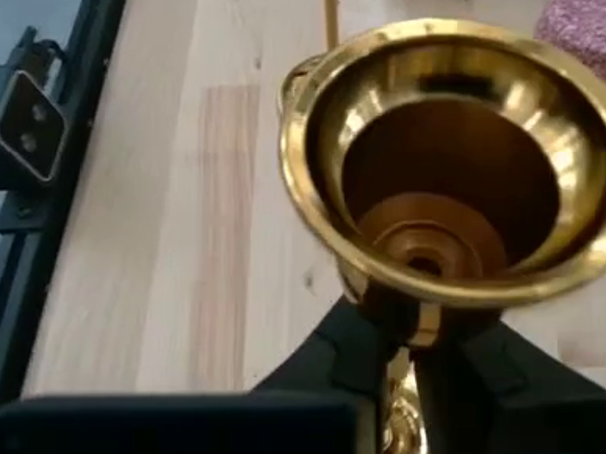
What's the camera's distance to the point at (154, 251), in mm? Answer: I'd estimate 260 mm.
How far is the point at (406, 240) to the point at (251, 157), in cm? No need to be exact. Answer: Somewhere around 20 cm.
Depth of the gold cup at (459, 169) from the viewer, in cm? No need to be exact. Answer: About 9 cm.
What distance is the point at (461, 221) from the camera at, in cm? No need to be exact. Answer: Approximately 9 cm.
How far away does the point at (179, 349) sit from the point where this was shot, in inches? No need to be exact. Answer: It's roughly 9 in from the lens.
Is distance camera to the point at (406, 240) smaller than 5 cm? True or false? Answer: false
